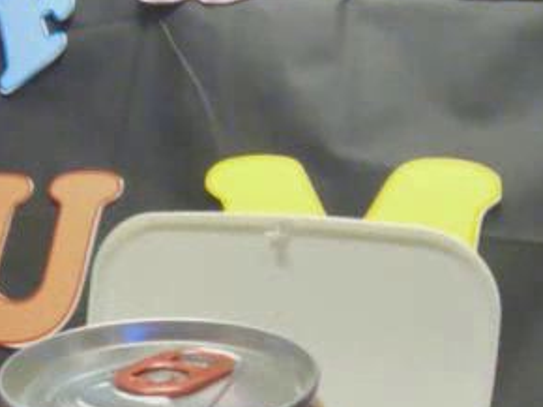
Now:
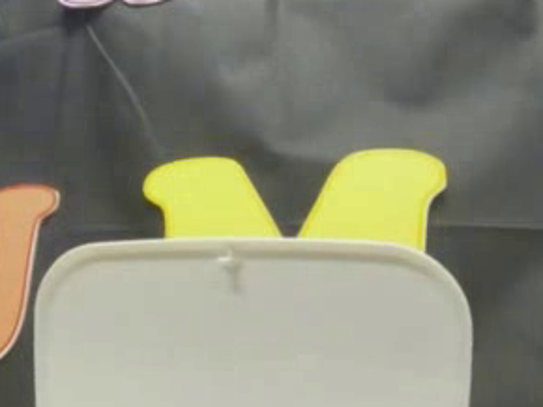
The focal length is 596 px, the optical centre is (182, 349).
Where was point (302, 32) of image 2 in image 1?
[369, 40]
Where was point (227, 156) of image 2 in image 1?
[288, 155]
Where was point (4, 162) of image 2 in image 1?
[72, 147]
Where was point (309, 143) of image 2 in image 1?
[370, 148]
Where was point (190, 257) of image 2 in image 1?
[240, 231]
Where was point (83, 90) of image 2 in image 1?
[153, 83]
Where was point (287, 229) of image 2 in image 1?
[338, 217]
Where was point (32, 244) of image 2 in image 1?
[93, 229]
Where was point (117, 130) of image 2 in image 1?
[183, 123]
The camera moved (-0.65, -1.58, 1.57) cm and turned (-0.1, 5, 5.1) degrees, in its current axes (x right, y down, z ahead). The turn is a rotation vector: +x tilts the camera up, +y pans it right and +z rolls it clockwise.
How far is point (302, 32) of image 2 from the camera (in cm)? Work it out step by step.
Match in image 1: (369, 40)
Lens distortion: too large to triangulate
Depth by eye ≈ 65.0 cm
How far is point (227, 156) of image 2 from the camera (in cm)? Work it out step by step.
Match in image 1: (288, 155)
Lens distortion: too large to triangulate
Depth by eye ≈ 68.3 cm
